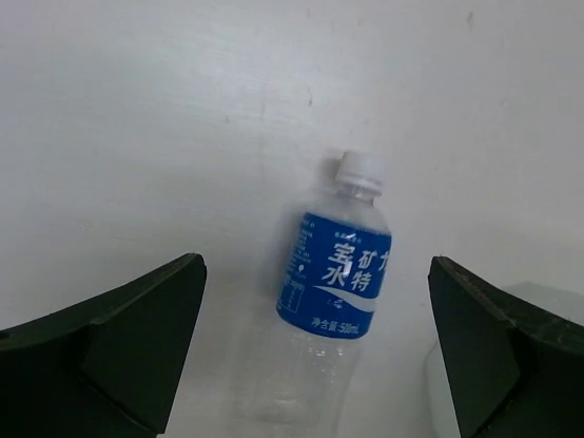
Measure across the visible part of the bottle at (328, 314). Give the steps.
Real span ≈ 6.0 cm
Edge pixels: (278, 300), (369, 327)
Span in pixels = sqrt((369 - 278)^2 + (327 - 300)^2) = 95 px
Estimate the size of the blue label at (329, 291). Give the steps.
Real span ≈ 6.7 cm
Edge pixels: (318, 333), (348, 224)
Span in pixels = sqrt((348 - 318)^2 + (333 - 224)^2) = 113 px
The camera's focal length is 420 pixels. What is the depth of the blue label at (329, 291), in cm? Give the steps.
Depth = focal length * real span / span in pixels = 420 * 6.7 / 113 = 24.9 cm
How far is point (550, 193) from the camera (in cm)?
34.9
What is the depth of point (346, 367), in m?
0.32
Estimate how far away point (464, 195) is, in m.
0.33
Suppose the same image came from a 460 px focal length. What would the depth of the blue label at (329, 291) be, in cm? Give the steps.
Depth = focal length * real span / span in pixels = 460 * 6.7 / 113 = 27.3 cm
